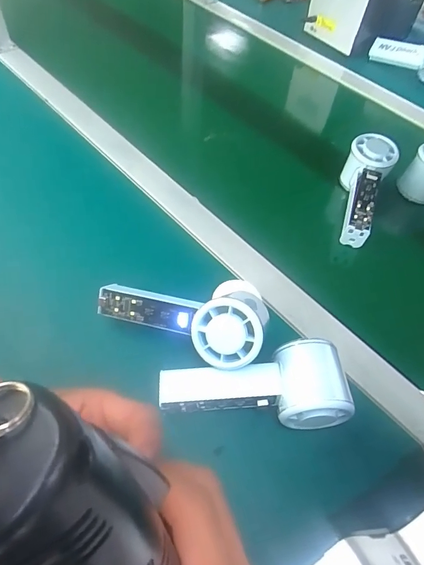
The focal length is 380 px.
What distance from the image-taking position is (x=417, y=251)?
549 mm

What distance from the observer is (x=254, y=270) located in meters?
0.427

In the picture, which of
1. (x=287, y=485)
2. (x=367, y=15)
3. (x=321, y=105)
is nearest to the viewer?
(x=287, y=485)

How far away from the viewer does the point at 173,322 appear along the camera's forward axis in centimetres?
33.6

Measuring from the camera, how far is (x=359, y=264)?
593mm

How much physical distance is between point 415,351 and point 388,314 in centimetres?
6.7

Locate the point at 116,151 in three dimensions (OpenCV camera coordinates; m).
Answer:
(-0.130, -0.178, 0.523)

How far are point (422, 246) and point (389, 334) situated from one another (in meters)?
0.145

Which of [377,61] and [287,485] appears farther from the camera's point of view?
[377,61]

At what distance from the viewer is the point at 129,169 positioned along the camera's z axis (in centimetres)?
49.7

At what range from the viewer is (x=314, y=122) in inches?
32.47

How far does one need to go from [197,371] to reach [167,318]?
52mm

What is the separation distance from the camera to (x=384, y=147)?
471mm

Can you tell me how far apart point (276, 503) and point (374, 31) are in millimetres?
773

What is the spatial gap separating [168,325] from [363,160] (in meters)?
0.321

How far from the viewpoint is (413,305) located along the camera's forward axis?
57.7 centimetres

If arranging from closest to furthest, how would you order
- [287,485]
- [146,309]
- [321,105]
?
[287,485] → [146,309] → [321,105]

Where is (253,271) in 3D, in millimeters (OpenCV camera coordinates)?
(46, -13, 426)

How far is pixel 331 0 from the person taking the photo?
673mm

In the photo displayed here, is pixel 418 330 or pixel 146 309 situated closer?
pixel 146 309

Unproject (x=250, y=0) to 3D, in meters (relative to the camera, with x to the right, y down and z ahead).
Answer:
(0.085, -0.616, 0.840)

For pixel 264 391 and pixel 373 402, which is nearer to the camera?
pixel 264 391

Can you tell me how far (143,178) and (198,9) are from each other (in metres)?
0.590
